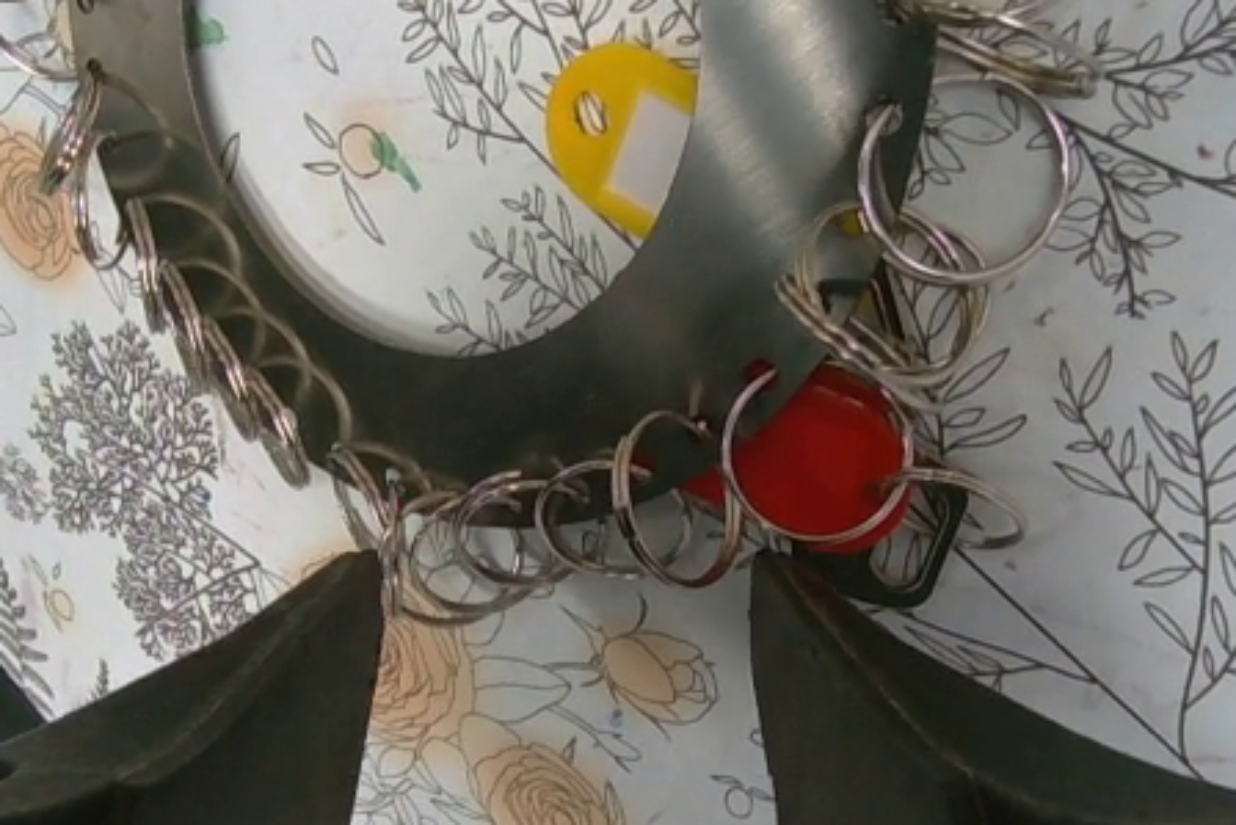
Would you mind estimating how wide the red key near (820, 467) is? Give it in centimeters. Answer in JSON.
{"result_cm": 2.1}

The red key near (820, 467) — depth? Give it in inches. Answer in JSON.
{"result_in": 5.4}

